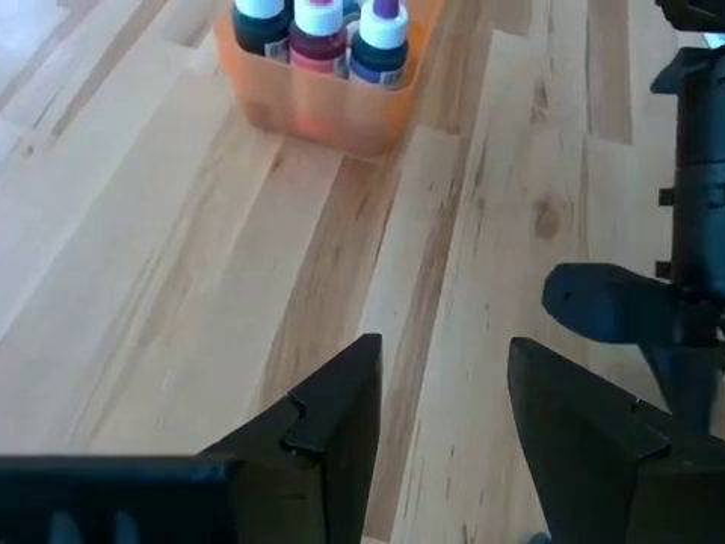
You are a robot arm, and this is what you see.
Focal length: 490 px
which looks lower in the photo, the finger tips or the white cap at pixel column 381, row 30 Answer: In the photo, the finger tips appear lower than the white cap at pixel column 381, row 30.
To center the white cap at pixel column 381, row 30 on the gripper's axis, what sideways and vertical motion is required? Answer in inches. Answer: To center the white cap at pixel column 381, row 30 on the tool axis, the gripper moves 1.1 inches left and 3.6 inches up.
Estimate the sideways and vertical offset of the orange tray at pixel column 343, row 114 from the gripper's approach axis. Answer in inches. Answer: To center the orange tray at pixel column 343, row 114 on the tool axis, the gripper moves 2.1 inches left and 1.8 inches up.
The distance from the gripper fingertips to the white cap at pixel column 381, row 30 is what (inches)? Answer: Straight-line range from the fingertips to the white cap at pixel column 381, row 30: 9.1 inches.
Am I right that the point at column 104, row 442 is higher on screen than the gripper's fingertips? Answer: No.
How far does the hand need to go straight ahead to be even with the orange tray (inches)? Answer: To be level with the orange tray, the gripper must still advance 9.5 inches.
